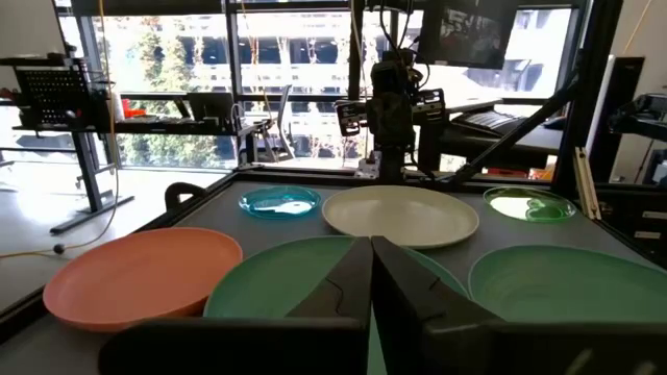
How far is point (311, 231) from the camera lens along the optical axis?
55.6cm

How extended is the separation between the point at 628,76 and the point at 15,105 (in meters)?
3.298

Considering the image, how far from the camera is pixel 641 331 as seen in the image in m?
0.035

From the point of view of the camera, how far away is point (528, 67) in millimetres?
2813

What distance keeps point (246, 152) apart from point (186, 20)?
4.542 feet

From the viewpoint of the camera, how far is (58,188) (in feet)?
10.115

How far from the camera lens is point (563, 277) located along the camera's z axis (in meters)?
0.434

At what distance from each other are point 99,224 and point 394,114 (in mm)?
2720

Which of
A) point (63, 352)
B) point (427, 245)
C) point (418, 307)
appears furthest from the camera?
point (427, 245)

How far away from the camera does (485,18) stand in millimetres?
1100

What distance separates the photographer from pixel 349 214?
62.1cm

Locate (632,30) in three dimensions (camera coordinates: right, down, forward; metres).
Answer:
(1.934, -1.050, 2.189)

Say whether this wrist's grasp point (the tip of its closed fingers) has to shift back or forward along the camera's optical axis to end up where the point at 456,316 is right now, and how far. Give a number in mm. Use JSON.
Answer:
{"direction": "back", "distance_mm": 51}

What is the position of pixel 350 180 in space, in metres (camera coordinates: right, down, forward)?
(0.032, -0.023, 0.771)

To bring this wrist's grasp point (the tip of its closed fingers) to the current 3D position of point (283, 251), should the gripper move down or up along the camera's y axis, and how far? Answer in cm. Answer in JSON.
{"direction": "down", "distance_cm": 5.7}

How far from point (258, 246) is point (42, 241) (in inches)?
100.60

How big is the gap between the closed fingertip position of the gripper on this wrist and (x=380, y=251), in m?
0.017

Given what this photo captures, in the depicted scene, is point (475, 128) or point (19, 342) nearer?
point (19, 342)

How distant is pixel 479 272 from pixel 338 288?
1.315ft

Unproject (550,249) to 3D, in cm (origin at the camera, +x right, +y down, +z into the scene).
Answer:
(30.0, 8.2, 46.9)

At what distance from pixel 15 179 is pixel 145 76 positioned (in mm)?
1657

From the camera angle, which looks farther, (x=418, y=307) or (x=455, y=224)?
(x=455, y=224)

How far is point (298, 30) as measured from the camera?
281.4cm

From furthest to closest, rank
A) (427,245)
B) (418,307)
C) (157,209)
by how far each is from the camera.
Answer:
(157,209), (427,245), (418,307)

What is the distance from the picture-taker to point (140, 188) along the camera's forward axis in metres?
3.185

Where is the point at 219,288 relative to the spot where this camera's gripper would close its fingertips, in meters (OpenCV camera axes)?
(-0.132, 0.082, 0.240)

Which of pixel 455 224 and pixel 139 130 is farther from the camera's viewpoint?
pixel 139 130
